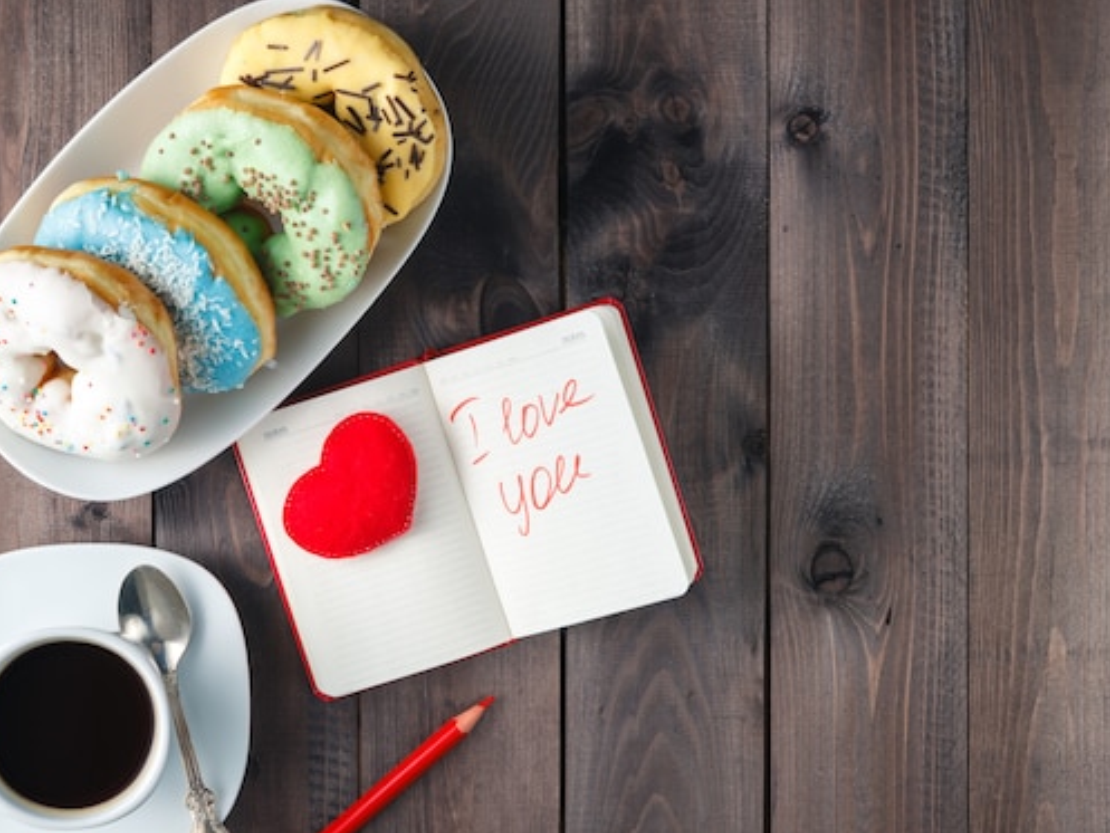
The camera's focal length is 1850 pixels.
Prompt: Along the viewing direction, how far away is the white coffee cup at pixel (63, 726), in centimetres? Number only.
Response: 80.0

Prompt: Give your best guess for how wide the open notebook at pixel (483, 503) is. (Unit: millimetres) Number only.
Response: 187

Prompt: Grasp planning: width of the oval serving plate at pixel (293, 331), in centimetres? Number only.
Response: 16.1

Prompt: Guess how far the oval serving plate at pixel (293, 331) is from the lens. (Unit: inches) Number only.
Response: 32.6

